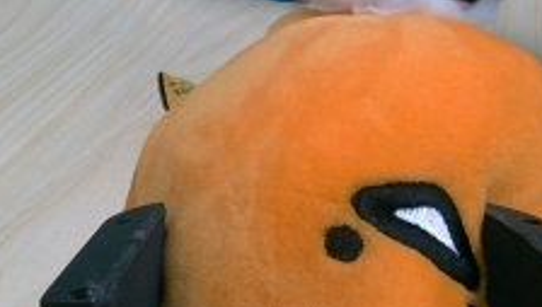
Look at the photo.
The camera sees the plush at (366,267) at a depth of 0.08 m.
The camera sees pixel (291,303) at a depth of 0.08 m.
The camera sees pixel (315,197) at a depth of 0.09 m.
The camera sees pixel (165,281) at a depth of 0.09 m.
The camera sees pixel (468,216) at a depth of 0.09 m.
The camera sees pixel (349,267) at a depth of 0.08 m.
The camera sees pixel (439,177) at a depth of 0.09 m.
